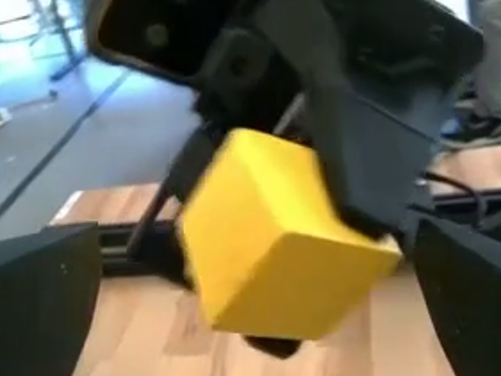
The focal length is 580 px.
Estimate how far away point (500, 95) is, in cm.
213.2
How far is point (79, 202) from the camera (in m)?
0.785
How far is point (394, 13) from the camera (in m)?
0.153
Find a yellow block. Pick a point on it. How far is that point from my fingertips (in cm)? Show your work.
Where the fingertips would meet: pixel (257, 248), depth ≈ 11.0 cm
Yellow block: pixel (287, 266), depth ≈ 10.4 cm
Ahead = object depth - fingertip depth = 10.4 - 11.0 = -0.6 cm
Right of the fingertips ≈ 0.5 cm
Down from the fingertips ≈ 0.2 cm
Distance = √(ahead² + right² + down²) = √((-0.6)² + 0.5² + 0.2²) = 0.8 cm
